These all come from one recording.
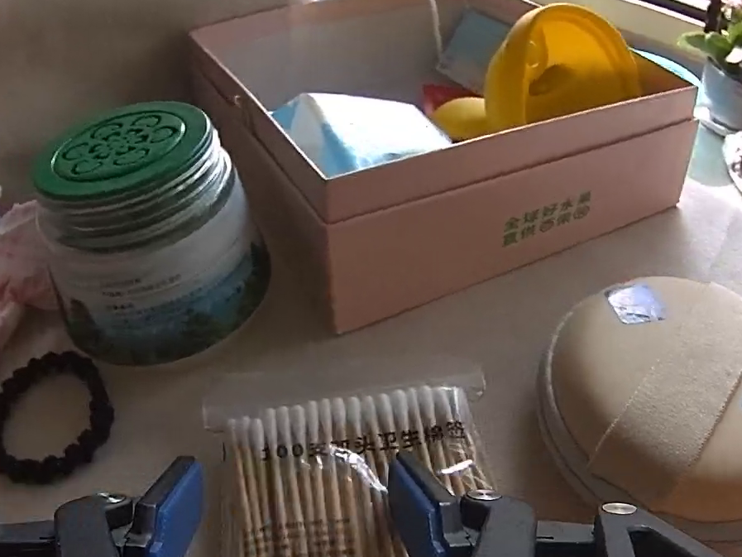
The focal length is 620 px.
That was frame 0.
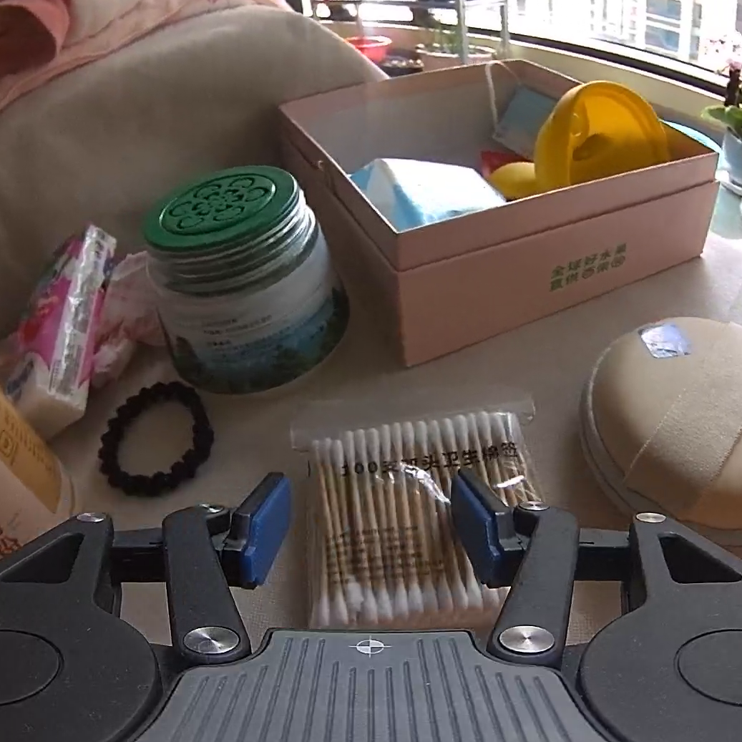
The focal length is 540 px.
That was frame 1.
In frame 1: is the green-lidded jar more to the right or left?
Left.

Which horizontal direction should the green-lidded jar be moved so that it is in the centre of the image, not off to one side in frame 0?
Right.

